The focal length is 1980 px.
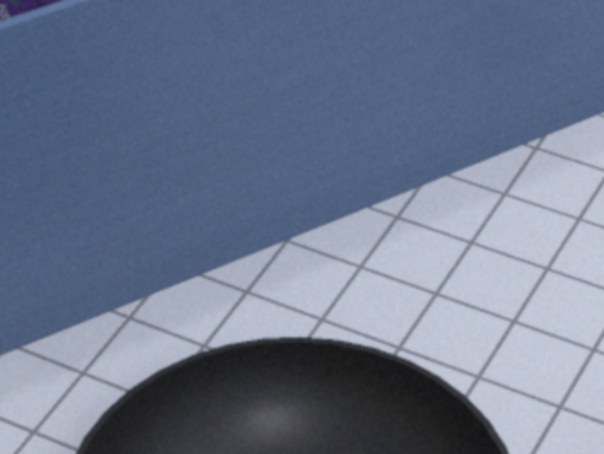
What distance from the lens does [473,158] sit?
969 millimetres

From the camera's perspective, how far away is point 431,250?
0.926 meters

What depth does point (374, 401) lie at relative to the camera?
0.819 m

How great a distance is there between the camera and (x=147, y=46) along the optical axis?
0.817 metres

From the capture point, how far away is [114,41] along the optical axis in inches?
31.73

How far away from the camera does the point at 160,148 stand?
854 millimetres

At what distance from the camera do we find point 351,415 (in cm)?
82.2
